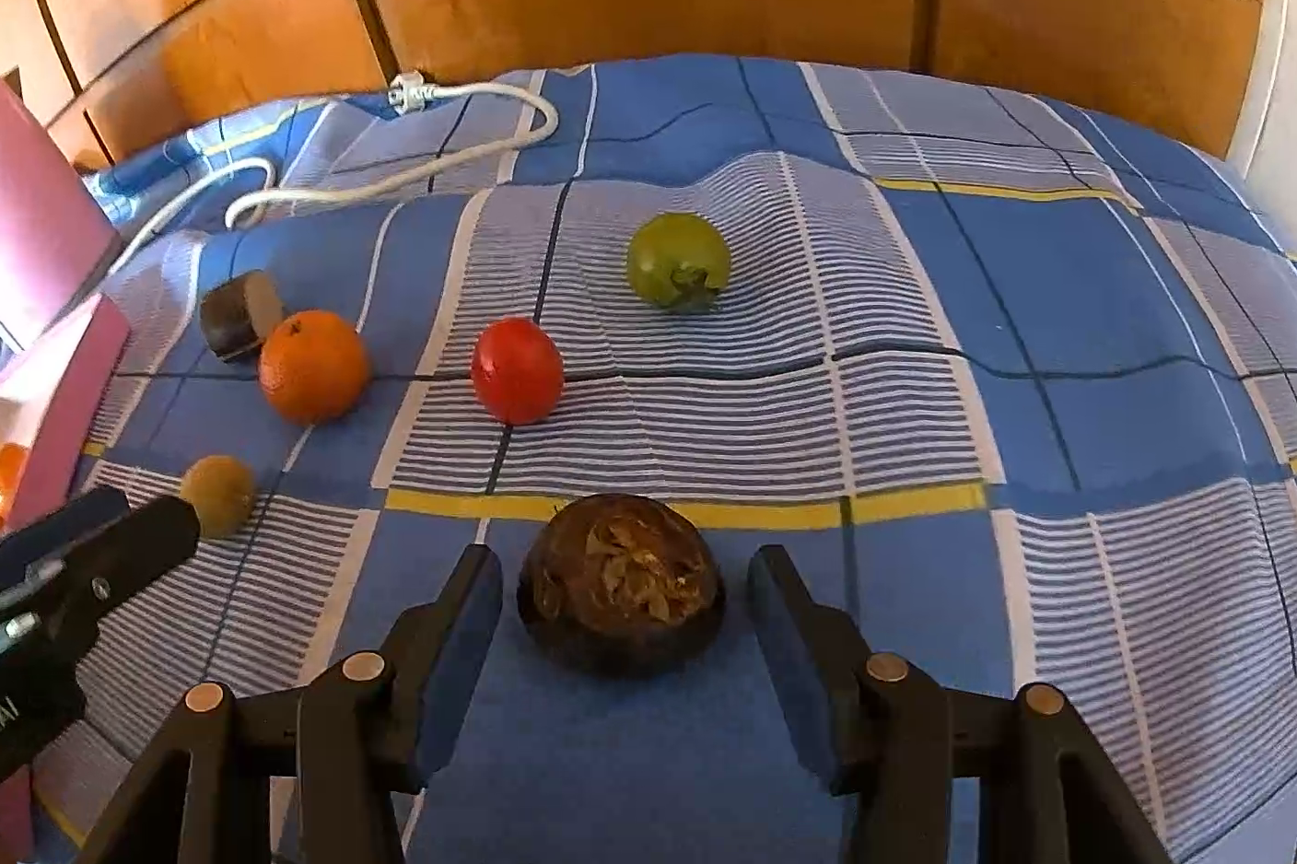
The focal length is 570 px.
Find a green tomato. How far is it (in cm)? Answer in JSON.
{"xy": [679, 262], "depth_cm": 16.4}
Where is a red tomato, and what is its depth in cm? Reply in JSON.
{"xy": [515, 362], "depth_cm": 14.7}
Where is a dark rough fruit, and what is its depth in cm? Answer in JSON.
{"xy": [623, 582], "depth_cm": 10.7}
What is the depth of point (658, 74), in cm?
29.3
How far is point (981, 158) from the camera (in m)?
0.219
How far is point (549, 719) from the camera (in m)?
0.109
